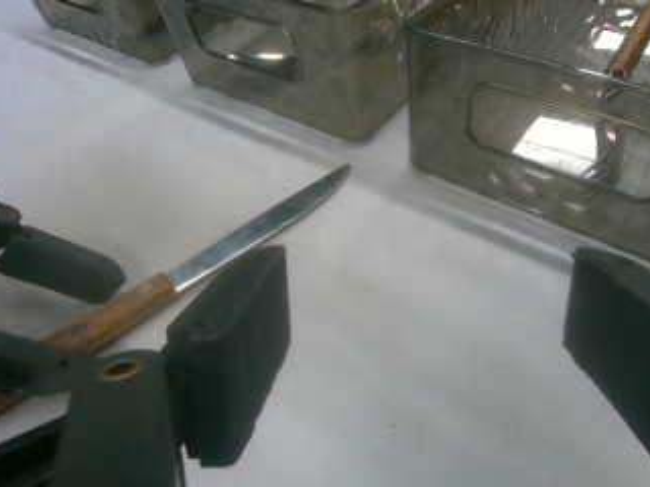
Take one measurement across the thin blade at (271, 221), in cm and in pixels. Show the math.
Real size: about 9.8 cm
Opposite edges: (172, 281), (345, 178)
Apparent size = sqrt((345 - 172)^2 + (281 - 178)^2) = 201 px
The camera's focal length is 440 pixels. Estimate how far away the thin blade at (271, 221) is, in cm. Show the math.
Depth = focal length * real size / apparent size = 440 * 9.8 / 201 = 21.5 cm
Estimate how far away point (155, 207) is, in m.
0.23
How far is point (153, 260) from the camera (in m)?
0.21
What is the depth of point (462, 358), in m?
0.17
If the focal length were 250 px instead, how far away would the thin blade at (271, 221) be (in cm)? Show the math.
Depth = focal length * real size / apparent size = 250 * 9.8 / 201 = 12.2 cm
